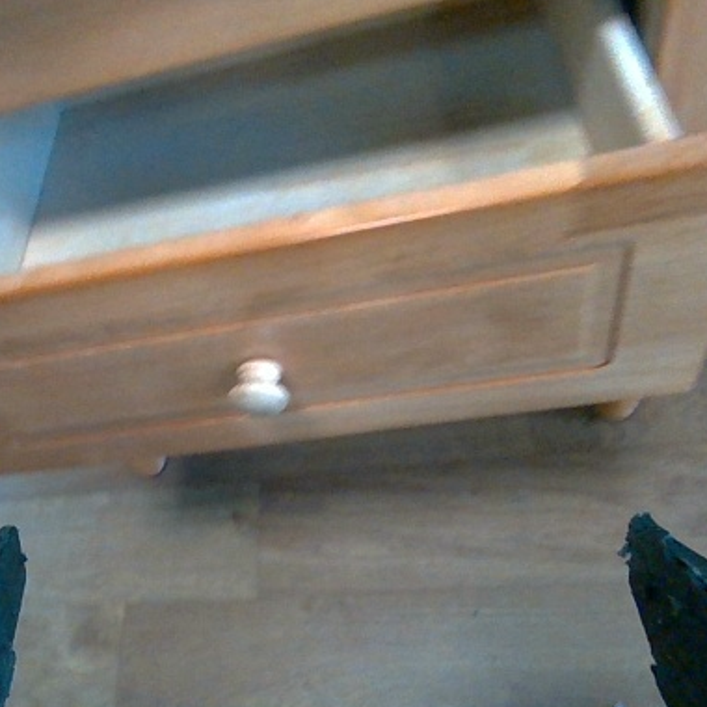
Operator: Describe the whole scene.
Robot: A wooden piece of furniture with an open, empty-looking drawer stands on a wood-look floor. The drawer front has a pale round knob and a recessed panel. Two dark gripper fingers show at the lower left and right edges of the slightly blurry photo.
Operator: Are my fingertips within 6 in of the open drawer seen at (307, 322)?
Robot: no
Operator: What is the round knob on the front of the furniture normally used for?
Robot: Pulling it open or pushing it shut.
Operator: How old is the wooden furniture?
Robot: The photo can't tell us its age.
